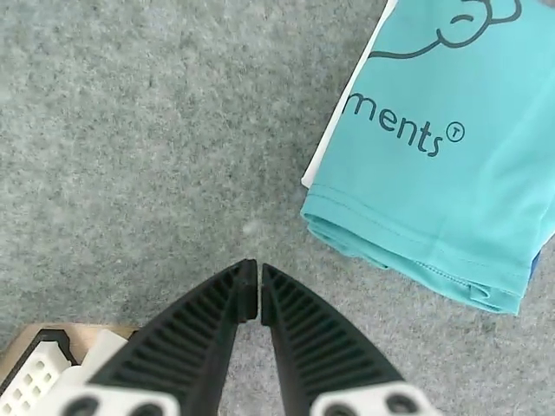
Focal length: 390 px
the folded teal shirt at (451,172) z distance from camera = 0.229 m
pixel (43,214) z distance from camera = 0.233 m
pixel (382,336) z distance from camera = 0.299 m
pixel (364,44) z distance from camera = 0.257 m
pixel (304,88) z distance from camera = 0.253 m
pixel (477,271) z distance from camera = 0.220 m
